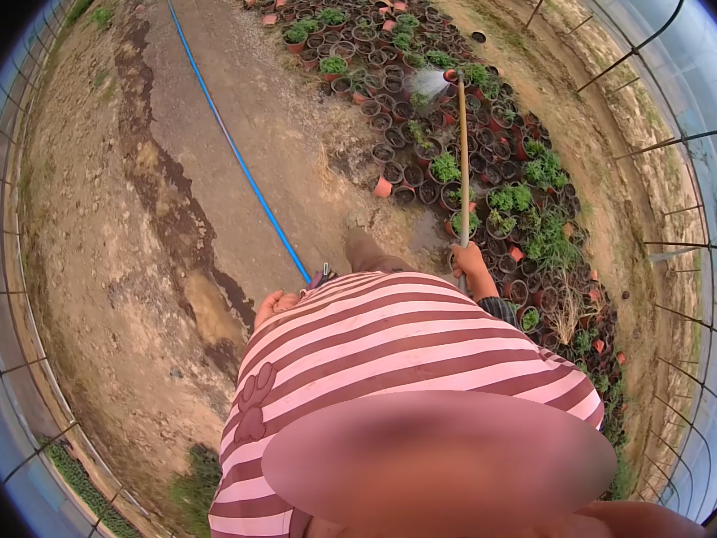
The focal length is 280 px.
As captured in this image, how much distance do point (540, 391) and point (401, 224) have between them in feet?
4.475

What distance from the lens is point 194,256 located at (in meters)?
1.418

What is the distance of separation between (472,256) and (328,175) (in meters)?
1.054

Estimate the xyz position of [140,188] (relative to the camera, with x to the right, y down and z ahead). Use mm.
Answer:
(-1484, -551, 1385)

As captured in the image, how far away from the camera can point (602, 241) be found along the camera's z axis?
62.70 inches

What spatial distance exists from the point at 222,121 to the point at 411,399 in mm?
1805

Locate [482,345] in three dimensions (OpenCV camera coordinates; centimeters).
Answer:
(10.3, 6.4, 20.8)

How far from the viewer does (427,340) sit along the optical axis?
218 mm

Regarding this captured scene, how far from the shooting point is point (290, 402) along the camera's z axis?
0.194 metres

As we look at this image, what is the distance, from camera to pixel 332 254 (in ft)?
4.678

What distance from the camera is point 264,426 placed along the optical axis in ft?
0.603

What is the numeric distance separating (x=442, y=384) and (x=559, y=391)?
0.344ft

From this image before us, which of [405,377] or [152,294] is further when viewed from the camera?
[152,294]

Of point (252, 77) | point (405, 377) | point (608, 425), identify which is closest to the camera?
point (405, 377)

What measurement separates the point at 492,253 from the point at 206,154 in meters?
1.800

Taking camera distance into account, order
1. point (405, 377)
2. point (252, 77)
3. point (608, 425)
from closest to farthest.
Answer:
1. point (405, 377)
2. point (252, 77)
3. point (608, 425)

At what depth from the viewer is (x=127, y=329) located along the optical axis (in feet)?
4.814

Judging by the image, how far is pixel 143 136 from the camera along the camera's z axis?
1.370 metres

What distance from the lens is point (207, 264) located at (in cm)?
142.2

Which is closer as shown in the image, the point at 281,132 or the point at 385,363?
the point at 385,363

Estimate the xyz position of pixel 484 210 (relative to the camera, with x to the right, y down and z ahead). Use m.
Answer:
(0.705, -0.336, 1.423)

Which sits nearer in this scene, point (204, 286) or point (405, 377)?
point (405, 377)

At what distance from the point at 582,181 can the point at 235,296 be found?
2.619 meters
